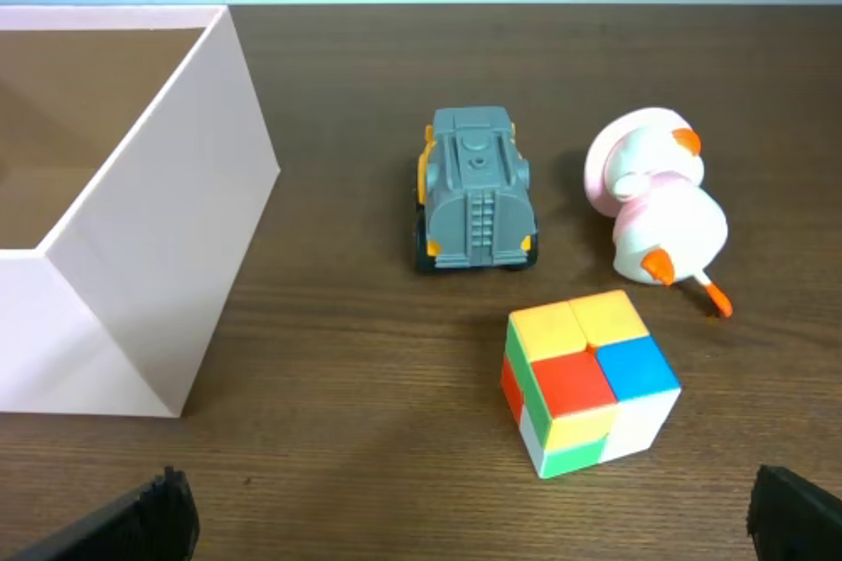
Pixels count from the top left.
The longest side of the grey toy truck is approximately 8.2 centimeters.
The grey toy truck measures 5.3 centimeters across.
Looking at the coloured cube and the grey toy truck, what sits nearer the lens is the coloured cube.
